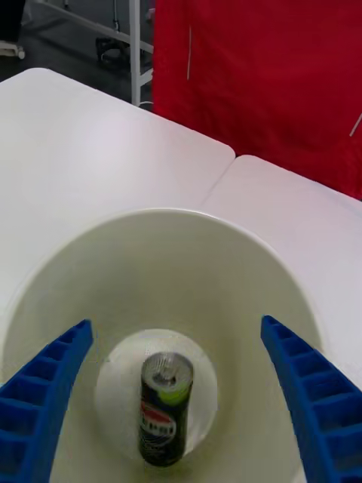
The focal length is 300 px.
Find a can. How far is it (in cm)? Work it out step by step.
Position in the image: (164, 407)
Opposite edges: (140, 407), (187, 411)
Span in pixels = √((187 − 140)² + (411 − 407)²) = 47 px
Real span ≈ 4.7 cm
Depth = focal length × real span ÷ span in pixels = 300 × 4.7 ÷ 47 = 30.0 cm
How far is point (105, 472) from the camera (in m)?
0.27
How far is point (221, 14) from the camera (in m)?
0.53
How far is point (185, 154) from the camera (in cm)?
63.4
